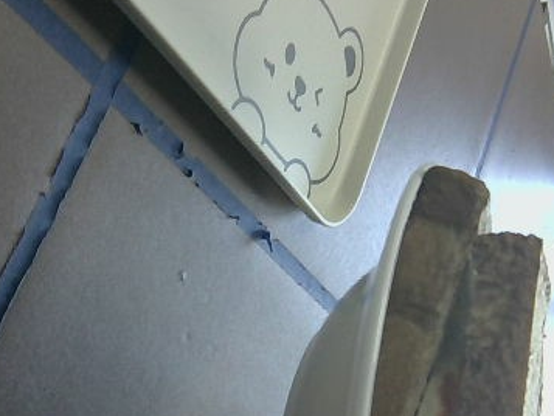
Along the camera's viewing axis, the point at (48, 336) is 25.1 cm out.
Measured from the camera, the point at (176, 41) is 28.6 cm away.
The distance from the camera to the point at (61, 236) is 25.1 cm.
